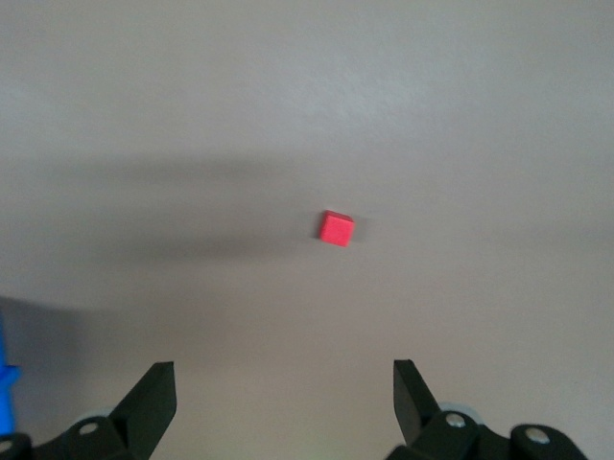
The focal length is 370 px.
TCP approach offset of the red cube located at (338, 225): 0.315 m
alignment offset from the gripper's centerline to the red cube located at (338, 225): 0.050 m to the right, then 0.031 m up
